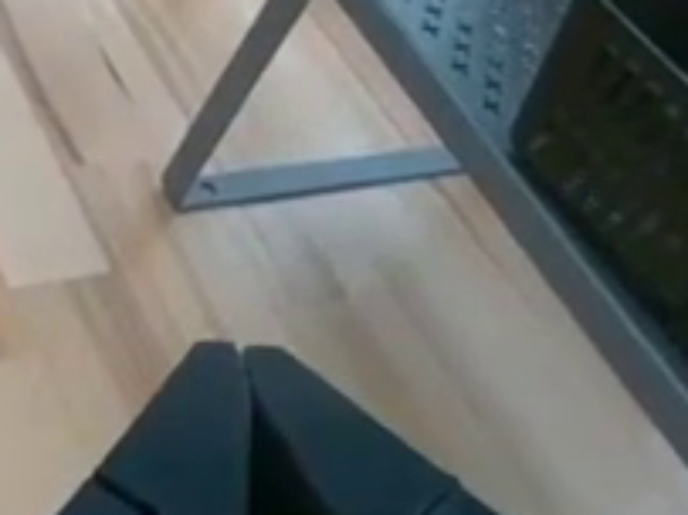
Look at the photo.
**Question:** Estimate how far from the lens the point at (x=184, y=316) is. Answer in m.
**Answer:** 0.401

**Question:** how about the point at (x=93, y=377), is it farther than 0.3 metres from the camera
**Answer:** yes

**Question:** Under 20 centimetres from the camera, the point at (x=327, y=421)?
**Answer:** yes

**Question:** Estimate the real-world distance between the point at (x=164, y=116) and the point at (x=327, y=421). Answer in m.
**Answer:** 0.393

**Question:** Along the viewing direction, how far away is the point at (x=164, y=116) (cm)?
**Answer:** 46.6

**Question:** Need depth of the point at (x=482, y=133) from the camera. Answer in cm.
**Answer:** 31.2

